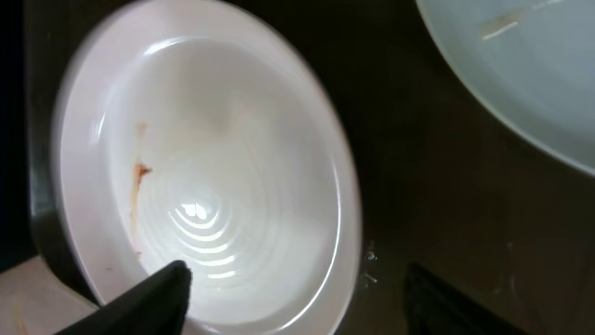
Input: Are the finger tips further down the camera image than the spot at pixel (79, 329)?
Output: No.
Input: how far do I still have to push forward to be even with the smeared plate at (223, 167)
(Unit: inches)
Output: Approx. 3 in.
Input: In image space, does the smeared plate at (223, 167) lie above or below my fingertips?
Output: Above.
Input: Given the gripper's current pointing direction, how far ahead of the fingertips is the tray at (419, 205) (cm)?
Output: Approx. 3 cm.
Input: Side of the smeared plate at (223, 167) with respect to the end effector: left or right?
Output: Left.
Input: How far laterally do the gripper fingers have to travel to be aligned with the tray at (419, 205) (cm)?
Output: Right by 5 cm.
